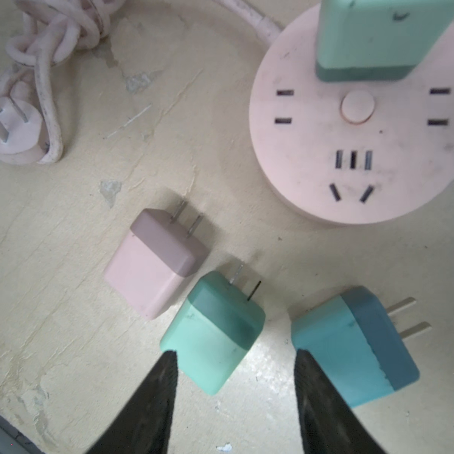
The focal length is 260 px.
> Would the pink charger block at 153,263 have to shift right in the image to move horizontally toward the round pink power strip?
yes
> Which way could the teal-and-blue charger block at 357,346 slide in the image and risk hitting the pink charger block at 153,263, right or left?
left
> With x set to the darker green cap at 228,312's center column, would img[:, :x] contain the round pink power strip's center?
no
